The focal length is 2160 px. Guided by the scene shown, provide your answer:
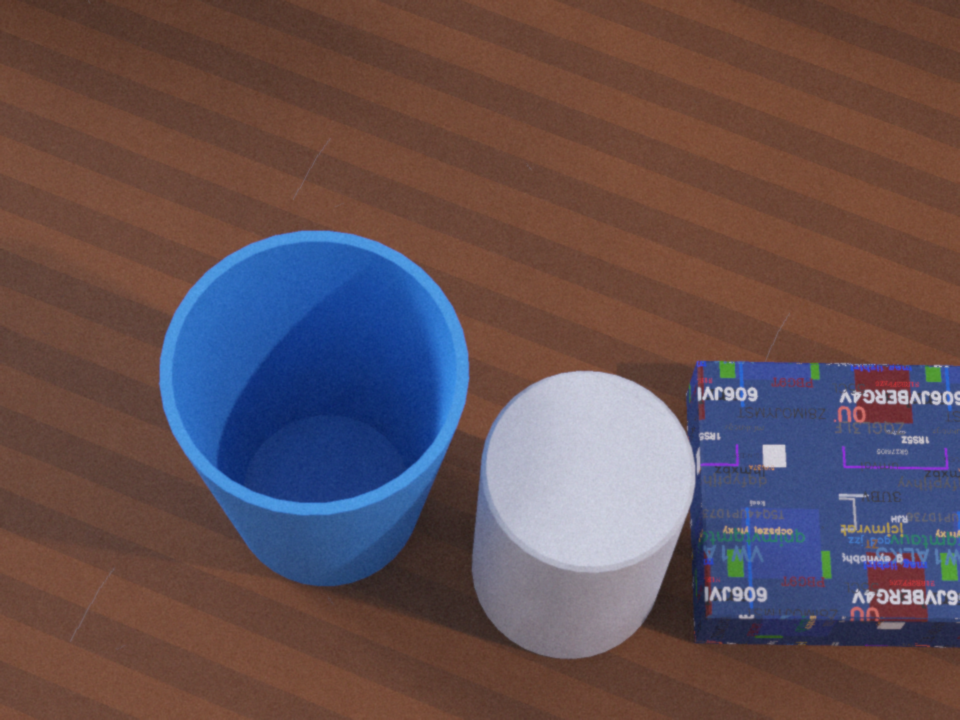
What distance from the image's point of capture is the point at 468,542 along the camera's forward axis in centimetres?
62.3

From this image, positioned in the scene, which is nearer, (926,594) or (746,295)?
(926,594)

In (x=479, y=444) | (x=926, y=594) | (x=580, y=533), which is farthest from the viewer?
(x=479, y=444)

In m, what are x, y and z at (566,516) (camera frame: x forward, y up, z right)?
(0.540, -0.039, 0.022)

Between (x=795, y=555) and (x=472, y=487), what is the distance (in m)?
0.097

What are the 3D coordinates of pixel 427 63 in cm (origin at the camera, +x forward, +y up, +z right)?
(68.6, 9.4, -1.7)

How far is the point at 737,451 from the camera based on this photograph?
608mm

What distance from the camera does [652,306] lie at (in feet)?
2.148

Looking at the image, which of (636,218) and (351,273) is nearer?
(351,273)

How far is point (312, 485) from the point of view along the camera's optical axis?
624mm

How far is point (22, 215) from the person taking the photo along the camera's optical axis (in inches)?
25.98

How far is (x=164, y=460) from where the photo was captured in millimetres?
630

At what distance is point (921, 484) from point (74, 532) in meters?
0.241

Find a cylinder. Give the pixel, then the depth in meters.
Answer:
(579,512), 0.540 meters

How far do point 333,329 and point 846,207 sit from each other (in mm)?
177

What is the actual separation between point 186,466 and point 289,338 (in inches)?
2.45

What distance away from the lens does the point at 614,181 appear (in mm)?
671

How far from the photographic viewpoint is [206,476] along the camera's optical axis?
52.8cm
